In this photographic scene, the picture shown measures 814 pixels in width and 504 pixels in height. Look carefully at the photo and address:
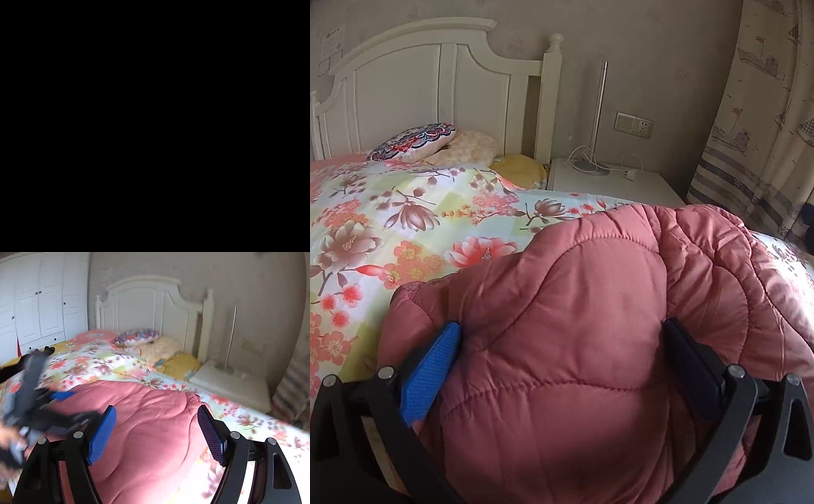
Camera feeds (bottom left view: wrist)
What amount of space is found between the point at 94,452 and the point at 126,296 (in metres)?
1.677

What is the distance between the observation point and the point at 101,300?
1.729 m

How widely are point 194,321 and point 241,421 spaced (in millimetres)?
983

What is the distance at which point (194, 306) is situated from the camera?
3.289 feet

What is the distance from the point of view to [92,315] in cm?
200.3

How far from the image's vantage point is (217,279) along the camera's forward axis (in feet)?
2.635

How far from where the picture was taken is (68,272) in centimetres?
129.8

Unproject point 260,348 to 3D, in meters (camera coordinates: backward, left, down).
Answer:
(-0.815, -0.821, -0.223)

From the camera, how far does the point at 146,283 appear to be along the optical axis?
1163mm

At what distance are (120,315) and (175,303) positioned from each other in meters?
0.807

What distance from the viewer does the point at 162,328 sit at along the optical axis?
4.181ft

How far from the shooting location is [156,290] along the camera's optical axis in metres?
1.136

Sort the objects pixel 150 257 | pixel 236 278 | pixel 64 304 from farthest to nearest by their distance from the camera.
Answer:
1. pixel 64 304
2. pixel 150 257
3. pixel 236 278

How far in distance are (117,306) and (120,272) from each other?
490 millimetres

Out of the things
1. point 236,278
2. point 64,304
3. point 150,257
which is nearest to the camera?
point 236,278

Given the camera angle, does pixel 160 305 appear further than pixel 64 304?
No

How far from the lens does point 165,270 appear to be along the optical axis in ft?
3.332

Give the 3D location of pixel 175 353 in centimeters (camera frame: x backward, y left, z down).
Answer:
(-103.6, -16.1, -19.0)

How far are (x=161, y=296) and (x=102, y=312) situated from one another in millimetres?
1065

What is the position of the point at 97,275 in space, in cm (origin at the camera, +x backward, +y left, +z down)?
(-157.5, 91.2, -160.3)

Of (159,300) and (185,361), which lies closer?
(185,361)

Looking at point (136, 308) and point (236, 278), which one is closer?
point (236, 278)

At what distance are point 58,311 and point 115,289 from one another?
0.977 metres
